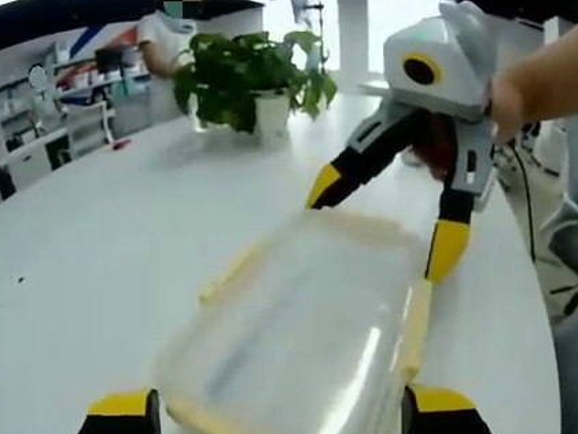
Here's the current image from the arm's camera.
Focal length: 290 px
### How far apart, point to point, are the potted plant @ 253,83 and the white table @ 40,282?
approx. 52.5 cm

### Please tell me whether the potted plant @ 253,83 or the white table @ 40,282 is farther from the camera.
the potted plant

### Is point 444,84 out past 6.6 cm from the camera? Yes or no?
yes

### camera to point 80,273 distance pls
approx. 27.4 cm

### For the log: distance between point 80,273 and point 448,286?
approx. 40.1 cm

